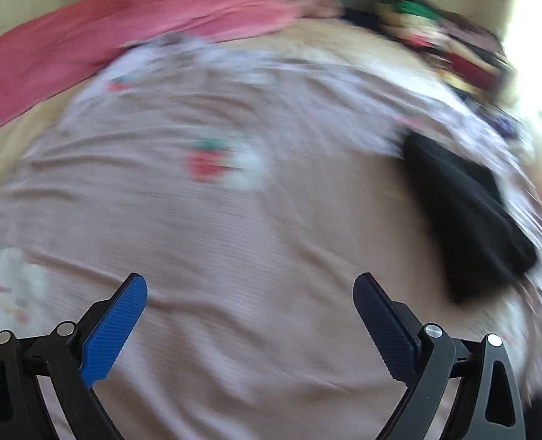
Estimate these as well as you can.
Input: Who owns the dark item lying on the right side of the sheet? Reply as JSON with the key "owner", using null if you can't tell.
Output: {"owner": null}
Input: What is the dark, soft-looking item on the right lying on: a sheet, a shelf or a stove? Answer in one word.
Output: Sheet
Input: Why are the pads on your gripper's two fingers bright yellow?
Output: They're blue, not yellow.
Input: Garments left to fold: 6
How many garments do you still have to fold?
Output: There are 6 garments left to fold.
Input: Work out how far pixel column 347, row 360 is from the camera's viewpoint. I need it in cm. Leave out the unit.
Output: 17.4
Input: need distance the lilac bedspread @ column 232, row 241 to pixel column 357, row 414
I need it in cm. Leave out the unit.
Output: 18.5
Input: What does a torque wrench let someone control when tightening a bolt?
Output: It lets them control how much turning force is applied to the bolt.
